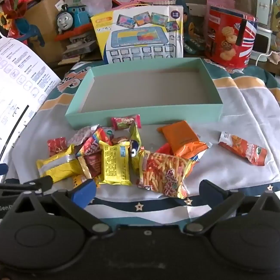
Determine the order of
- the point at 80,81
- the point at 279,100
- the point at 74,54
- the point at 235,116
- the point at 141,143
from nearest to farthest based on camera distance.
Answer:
the point at 141,143 → the point at 235,116 → the point at 279,100 → the point at 80,81 → the point at 74,54

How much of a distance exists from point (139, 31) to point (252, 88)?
1.415ft

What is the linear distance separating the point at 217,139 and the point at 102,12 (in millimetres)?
816

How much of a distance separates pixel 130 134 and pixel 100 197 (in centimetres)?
15.7

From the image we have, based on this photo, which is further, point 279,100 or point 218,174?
point 279,100

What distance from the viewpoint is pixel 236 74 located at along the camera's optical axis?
1.490ft

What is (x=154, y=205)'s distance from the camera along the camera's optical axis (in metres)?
0.271

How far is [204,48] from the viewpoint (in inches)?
22.69

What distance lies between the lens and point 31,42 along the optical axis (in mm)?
646

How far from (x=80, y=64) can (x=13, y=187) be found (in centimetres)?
71.6

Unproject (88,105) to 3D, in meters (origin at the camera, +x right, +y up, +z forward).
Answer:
(-0.159, 0.108, 0.467)

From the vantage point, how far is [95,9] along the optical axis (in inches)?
23.02

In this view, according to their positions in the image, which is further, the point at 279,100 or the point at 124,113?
the point at 279,100

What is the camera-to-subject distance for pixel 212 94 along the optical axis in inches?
15.04

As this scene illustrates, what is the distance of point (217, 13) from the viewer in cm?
36.3

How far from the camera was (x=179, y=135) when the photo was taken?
1.045 ft

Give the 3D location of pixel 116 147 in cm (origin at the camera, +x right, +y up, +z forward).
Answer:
(-4.6, -1.5, 31.4)
